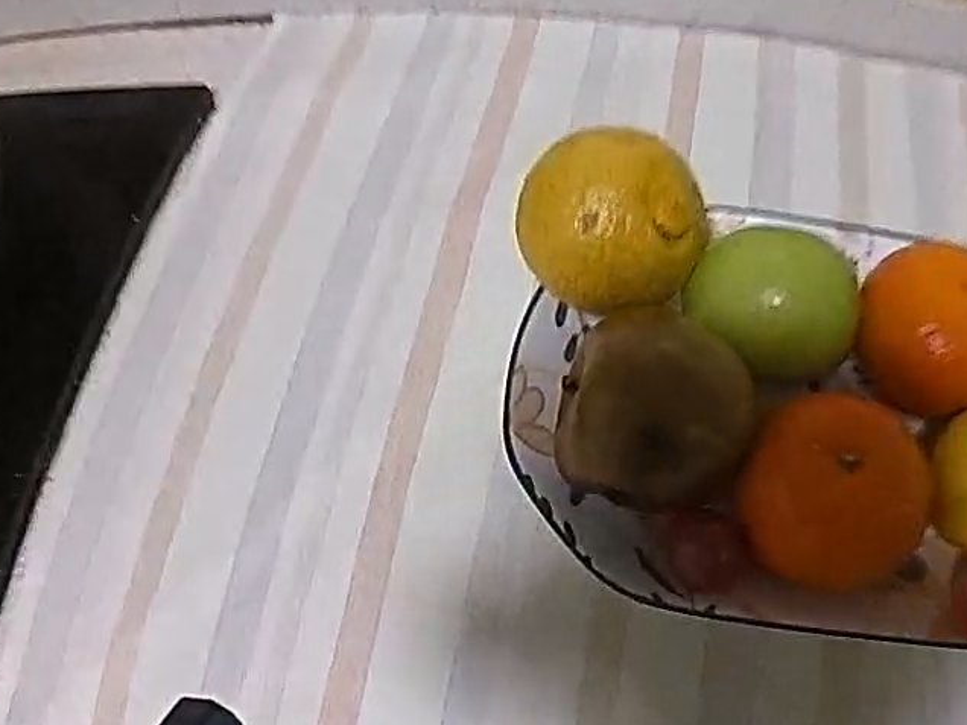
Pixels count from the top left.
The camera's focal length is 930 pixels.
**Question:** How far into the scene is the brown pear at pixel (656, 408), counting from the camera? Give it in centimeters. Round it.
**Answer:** Estimated at 26 centimeters.

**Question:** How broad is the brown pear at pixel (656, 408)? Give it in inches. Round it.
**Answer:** I'd put it at 2 inches.

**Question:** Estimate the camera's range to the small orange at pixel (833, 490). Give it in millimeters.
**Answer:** The depth is 268 millimeters.

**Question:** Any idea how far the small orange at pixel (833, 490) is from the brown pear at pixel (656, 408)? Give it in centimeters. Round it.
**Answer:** Just about 6 centimeters.

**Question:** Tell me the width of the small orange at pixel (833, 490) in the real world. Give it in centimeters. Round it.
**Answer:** 6 centimeters wide.

